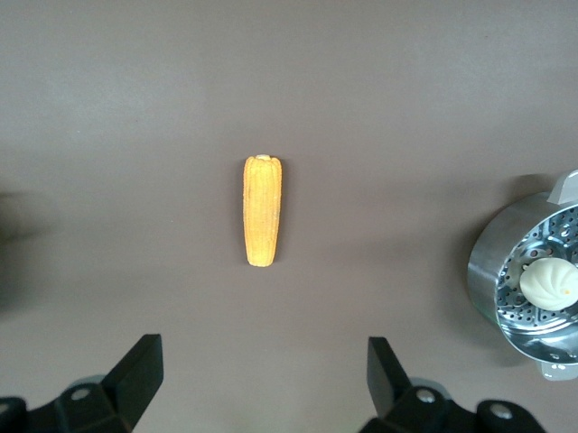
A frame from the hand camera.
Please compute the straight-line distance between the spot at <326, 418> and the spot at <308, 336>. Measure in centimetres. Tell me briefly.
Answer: Roughly 16.6 centimetres.
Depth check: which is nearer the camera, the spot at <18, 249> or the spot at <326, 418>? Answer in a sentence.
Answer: The spot at <18, 249> sits closer.
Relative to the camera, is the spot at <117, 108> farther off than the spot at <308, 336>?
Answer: No
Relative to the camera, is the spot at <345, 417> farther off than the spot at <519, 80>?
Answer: Yes
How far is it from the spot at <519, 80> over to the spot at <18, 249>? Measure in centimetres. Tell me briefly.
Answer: Straight line: 75.6 centimetres.
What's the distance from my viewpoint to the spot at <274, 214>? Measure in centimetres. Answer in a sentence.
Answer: It's 47.0 centimetres away.
